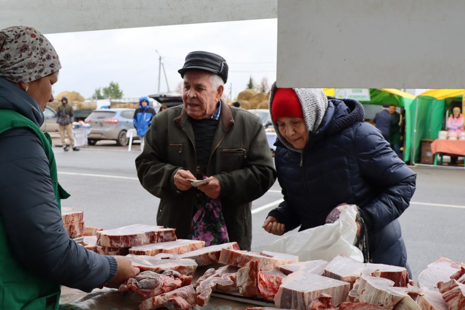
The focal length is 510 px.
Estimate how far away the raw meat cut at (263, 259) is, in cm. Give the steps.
Edge pixels: (220, 252), (297, 261)
Real size ≈ 30.4 cm
Size in pixels = √((297 − 220)² + (261 − 252)²) = 78 px
Distance = focal length × real size / size in pixels = 510 × 30.4 / 78 = 198.8 cm
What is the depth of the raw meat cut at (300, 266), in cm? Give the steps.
Edge pixels: (278, 267), (325, 267)
Real size ≈ 18.3 cm
Size in pixels = 325 − 278 = 47 px
Distance = focal length × real size / size in pixels = 510 × 18.3 / 47 = 198.6 cm
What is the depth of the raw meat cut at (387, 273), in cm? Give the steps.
Edge pixels: (361, 270), (409, 278)
Real size ≈ 16.7 cm
Size in pixels = √((409 − 361)² + (278 − 270)²) = 49 px
Distance = focal length × real size / size in pixels = 510 × 16.7 / 49 = 173.8 cm
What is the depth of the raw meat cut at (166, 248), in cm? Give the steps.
Edge pixels: (129, 254), (204, 242)
Real size ≈ 32.8 cm
Size in pixels = √((204 − 129)² + (254 − 242)²) = 76 px
Distance = focal length × real size / size in pixels = 510 × 32.8 / 76 = 220.1 cm
